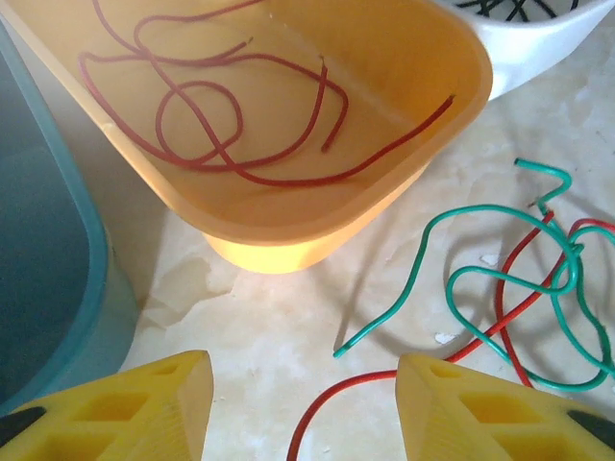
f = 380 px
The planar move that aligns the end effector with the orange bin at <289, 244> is 0.5 cm left and 1.3 cm up.
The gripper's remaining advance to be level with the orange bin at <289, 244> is 4.3 cm.
